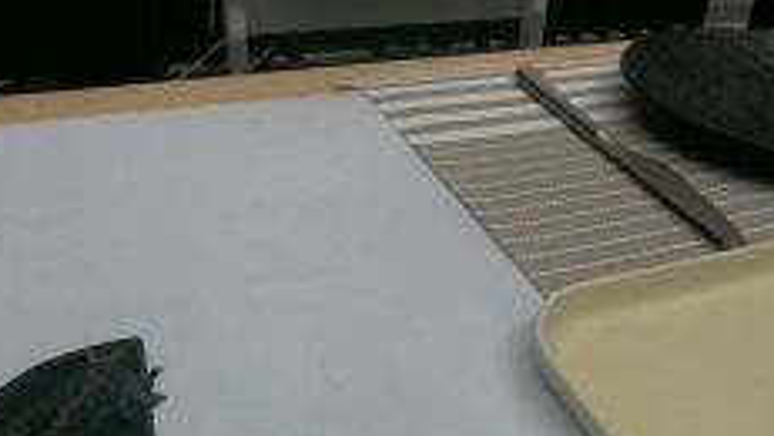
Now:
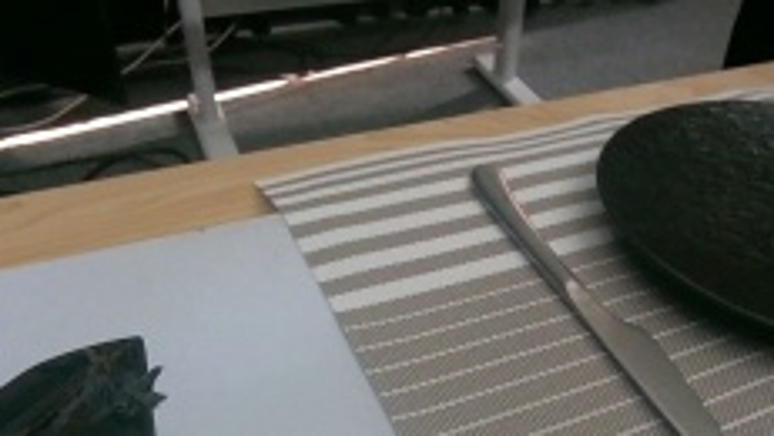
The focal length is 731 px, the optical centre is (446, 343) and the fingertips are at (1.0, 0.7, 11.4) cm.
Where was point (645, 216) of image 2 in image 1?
[663, 92]
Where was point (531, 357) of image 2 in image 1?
[571, 175]
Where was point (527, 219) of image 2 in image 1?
[565, 97]
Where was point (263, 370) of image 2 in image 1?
[358, 174]
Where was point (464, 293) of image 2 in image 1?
[514, 139]
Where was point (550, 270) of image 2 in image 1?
[585, 126]
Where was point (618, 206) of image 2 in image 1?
[640, 86]
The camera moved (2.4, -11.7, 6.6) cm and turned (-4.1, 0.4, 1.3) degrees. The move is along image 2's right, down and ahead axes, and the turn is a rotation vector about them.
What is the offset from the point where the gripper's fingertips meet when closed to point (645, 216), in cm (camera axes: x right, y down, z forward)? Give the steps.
Same point in image 1: (663, 92)
Lens distortion: small
With the camera's turn undone = (663, 92) rotated by (4.1, -0.4, -1.3) degrees = (657, 28)
Shift in y = 28 − 216 = -188 px
Pixels from centre = 28 − 343 = -315 px
Depth = (focal length × move down − pixels from centre × move ahead) / shift = (731 × (-11.7) − (-315) × 6.6) / (-188) = (-8552.7 − (-2079)) / (-188) = -6473.7 / (-188) = 34.4 cm
Right of the camera = (x − centre x) × depth / focal length = (645 − 446) × 34.4 / 731 = 9.4 cm
Down from the camera = (y − centre y) × depth / focal length = (216 − 343) × 34.4 / 731 = -6.0 cm
Offset = (right, down, depth) − fingertips = (9.4, -6.0, 34.4) − (1.0, 0.7, 11.4) = (8.4, -6.7, 23.0) cm
If I closed now, would that point be between the fingertips? no
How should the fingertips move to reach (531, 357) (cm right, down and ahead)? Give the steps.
Same point in image 1: (571, 175)
Lens distortion: small
With the camera's turn undone = (571, 175) rotated by (4.1, -0.4, -1.3) degrees = (564, 116)
Shift in y = 116 − 357 = -241 px
Pixels from centre = 116 − 343 = -227 px
Depth = (focal length × move down − pixels from centre × move ahead) / shift = (731 × (-11.7) − (-227) × 6.6) / (-241) = (-8552.7 − (-1498.2)) / (-241) = -7054.5 / (-241) = 29.3 cm
Right of the camera = (x − centre x) × depth / focal length = (531 − 446) × 29.3 / 731 = 3.4 cm
Down from the camera = (y − centre y) × depth / focal length = (357 − 343) × 29.3 / 731 = 0.6 cm
Offset = (right, down, depth) − fingertips = (3.4, 0.6, 29.3) − (1.0, 0.7, 11.4) = (2.4, -0.1, 17.9) cm
If I closed now, would that point be between the fingertips? no
